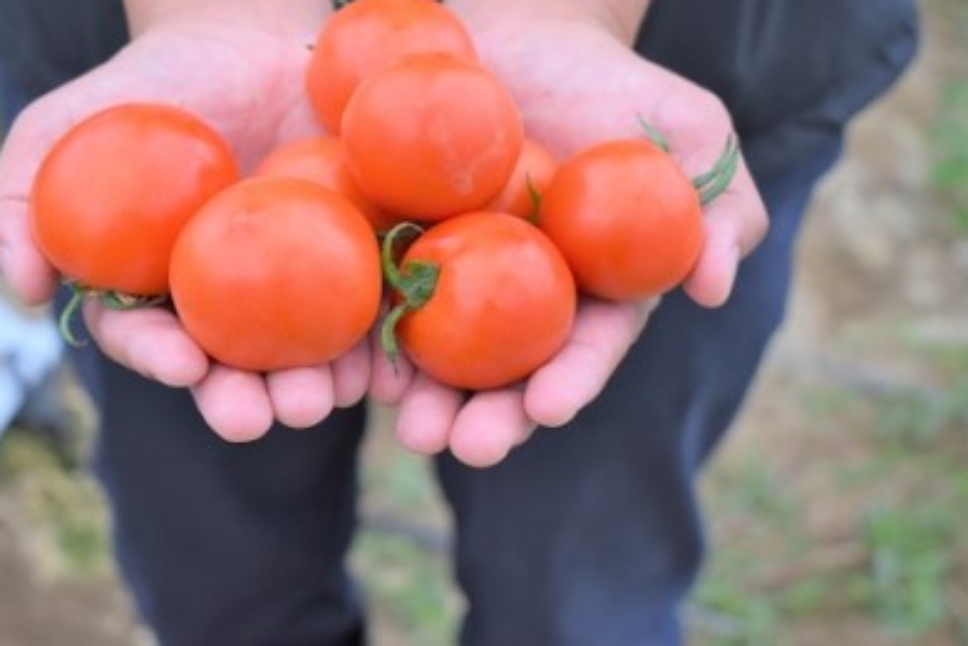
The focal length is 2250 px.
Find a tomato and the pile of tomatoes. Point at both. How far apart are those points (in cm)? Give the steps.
Tomato: at (276, 274), depth ≈ 66.3 cm
Pile of tomatoes: at (373, 212), depth ≈ 71.8 cm
Gap across the image ≈ 3.4 cm
Depth gap = 71.8 - 66.3 = 5.5 cm
Total distance = √(gap across the image² + depth gap²) = √(3.4² + 5.5²) = 6.5 cm
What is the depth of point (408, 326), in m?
0.686
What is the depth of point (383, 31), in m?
0.722
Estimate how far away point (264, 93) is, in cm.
76.3
